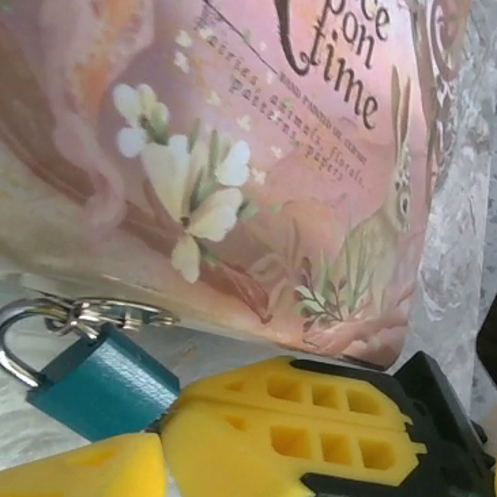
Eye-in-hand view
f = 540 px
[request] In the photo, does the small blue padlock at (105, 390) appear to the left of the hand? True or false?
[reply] True.
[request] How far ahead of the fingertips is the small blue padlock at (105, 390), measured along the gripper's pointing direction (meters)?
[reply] 0.025
